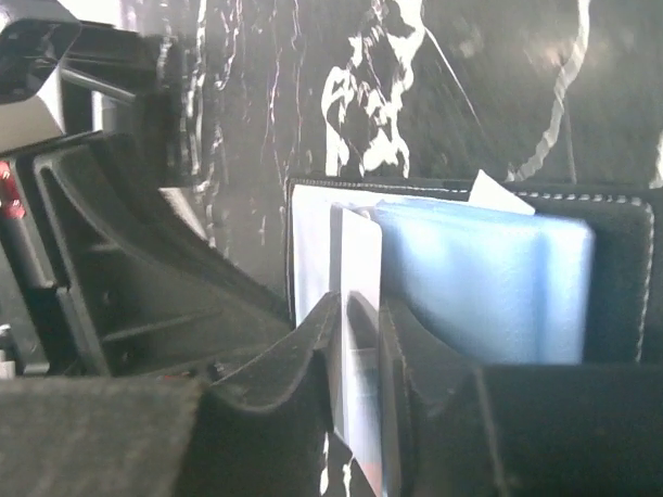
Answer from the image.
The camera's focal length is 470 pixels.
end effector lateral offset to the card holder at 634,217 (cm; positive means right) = 5
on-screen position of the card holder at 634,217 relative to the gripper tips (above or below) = above
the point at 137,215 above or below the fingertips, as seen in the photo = above
